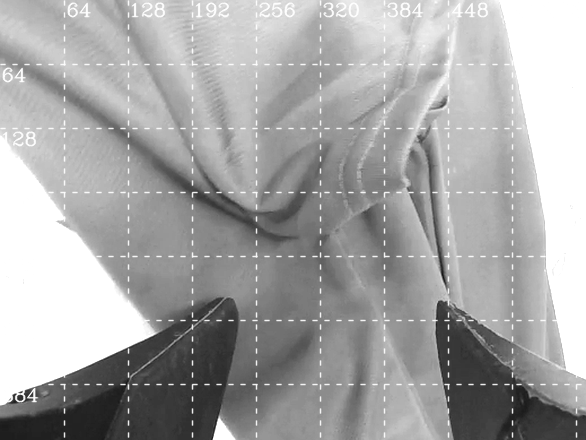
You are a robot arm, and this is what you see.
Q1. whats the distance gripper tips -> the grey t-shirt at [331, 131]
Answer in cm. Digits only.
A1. 6.7

